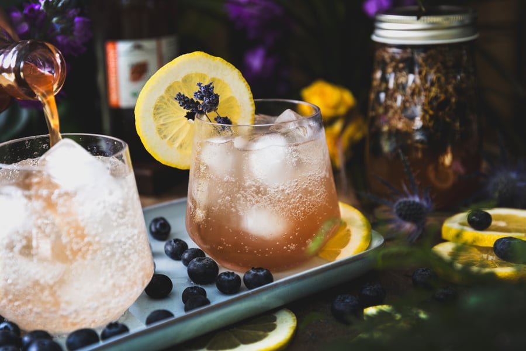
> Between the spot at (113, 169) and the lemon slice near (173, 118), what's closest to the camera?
spot at (113, 169)
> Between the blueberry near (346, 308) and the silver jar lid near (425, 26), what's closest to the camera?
blueberry
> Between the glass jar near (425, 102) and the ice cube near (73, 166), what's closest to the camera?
ice cube
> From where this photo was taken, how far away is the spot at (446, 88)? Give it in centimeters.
66.1
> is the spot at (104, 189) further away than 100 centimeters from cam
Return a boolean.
False
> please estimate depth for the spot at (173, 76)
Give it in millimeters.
562
